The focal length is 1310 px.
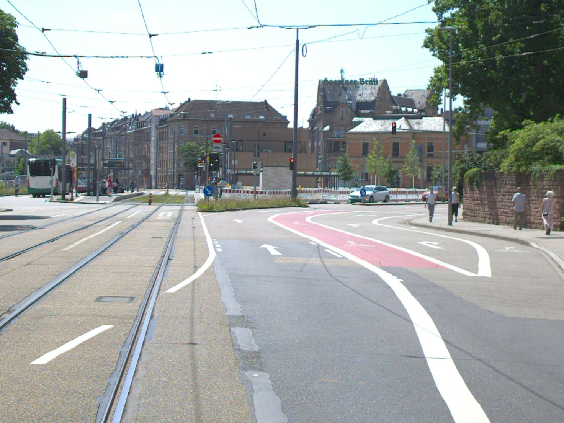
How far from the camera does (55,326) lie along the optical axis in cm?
1315

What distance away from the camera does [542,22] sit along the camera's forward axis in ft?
192

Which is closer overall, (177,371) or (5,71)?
(177,371)

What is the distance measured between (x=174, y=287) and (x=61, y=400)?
9475 millimetres

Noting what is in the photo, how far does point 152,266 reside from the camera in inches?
904

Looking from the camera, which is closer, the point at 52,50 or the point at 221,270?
the point at 221,270

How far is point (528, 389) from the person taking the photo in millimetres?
10897

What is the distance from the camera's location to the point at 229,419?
27.5 feet

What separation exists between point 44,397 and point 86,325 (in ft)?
14.4

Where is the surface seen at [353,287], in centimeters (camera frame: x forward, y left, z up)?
(2058, -112, -119)

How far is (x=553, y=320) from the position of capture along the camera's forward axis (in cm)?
1735

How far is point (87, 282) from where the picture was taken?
18.9 m

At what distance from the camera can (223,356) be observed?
11.4 metres

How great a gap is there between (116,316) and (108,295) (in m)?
2.58

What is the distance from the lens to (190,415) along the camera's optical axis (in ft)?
27.8

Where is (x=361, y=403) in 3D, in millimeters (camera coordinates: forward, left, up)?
(9633, -583, -1397)

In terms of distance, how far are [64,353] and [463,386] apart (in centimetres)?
339

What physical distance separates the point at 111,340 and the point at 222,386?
268 cm

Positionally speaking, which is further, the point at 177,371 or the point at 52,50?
the point at 52,50

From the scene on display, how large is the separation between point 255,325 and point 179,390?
185 inches

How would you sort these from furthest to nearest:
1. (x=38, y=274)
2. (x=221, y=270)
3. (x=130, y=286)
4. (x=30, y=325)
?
(x=221, y=270)
(x=38, y=274)
(x=130, y=286)
(x=30, y=325)

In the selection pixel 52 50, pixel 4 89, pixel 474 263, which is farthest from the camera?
pixel 4 89

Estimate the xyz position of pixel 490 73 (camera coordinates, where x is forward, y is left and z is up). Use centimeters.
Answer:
(6081, -963, 634)
